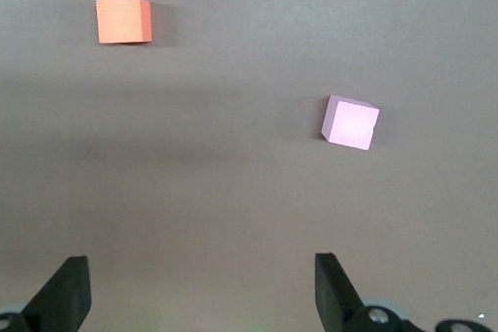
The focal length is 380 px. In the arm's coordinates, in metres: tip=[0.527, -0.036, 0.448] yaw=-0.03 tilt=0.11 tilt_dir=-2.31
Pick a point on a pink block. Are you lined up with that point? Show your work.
Pink block: pixel (350, 118)
Where the gripper would land: (239, 101)
Offset right in the picture: about 0.161 m
Offset up in the picture: about -0.015 m
Picture right, in the arm's axes = (cos(yaw), sin(yaw)) = (cos(-0.03), sin(-0.03)) = (1.000, -0.030)
Picture up, in the arm's axes = (-sin(yaw), cos(yaw)) = (0.030, 1.000)
Move = offset right * picture right + offset up * picture up = 0.161 * (1.000, -0.030) + (-0.015) * (0.030, 1.000) = (0.161, -0.020) m
New position = tip + move = (0.527, -0.036) + (0.161, -0.020) = (0.688, -0.056) m
Distance to move = sqrt(0.161^2 + (-0.020)^2) = 0.162 m
Lined up (within 0.02 m)? 0.162 >= 0.02, so no
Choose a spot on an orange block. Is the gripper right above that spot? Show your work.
Orange block: pixel (124, 19)
Where the gripper would land: (239, 101)
Offset right in the picture: about -0.156 m
Offset up in the picture: about 0.125 m
Picture right, in the arm's axes = (cos(yaw), sin(yaw)) = (cos(-0.03), sin(-0.03)) = (1.000, -0.030)
Picture up, in the arm's axes = (-sin(yaw), cos(yaw)) = (0.030, 1.000)
Move = offset right * picture right + offset up * picture up = -0.156 * (1.000, -0.030) + 0.125 * (0.030, 1.000) = (-0.152, 0.130) m
New position = tip + move = (0.527, -0.036) + (-0.152, 0.130) = (0.375, 0.094) m
Distance to move = sqrt((-0.152)^2 + 0.130^2) = 0.200 m
Lined up (within 0.02 m)? 0.200 >= 0.02, so no
